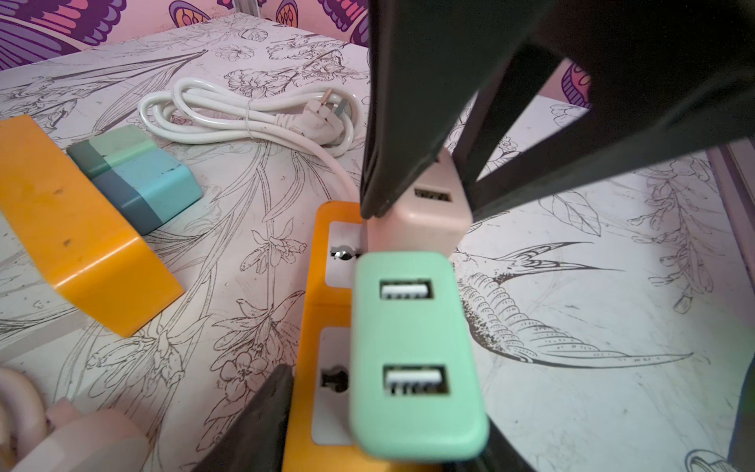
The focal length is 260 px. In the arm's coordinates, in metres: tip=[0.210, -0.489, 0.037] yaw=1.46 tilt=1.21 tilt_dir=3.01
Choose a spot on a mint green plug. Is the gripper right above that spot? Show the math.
Mint green plug: pixel (436, 430)
Going straight down, the gripper lands at: (362, 399)
Offset right in the image ≈ 0.012 m
Offset up in the image ≈ -0.019 m
Image right, in the arm's axes = (cos(yaw), sin(yaw)) = (cos(1.46), sin(1.46)) = (0.111, 0.994)
Image up, in the arm's axes = (-sin(yaw), cos(yaw)) = (-0.994, 0.111)
Move = offset right * image right + offset up * image up = 0.012 * (0.111, 0.994) + (-0.019) * (-0.994, 0.111) = (0.020, 0.010) m
Goal = tip + move = (0.210, -0.489) + (0.020, 0.010) = (0.230, -0.479) m
Length of the move = sqrt(0.020^2 + 0.010^2) = 0.022 m
Lined up (within 0.02 m)? 0.022 >= 0.02, so no
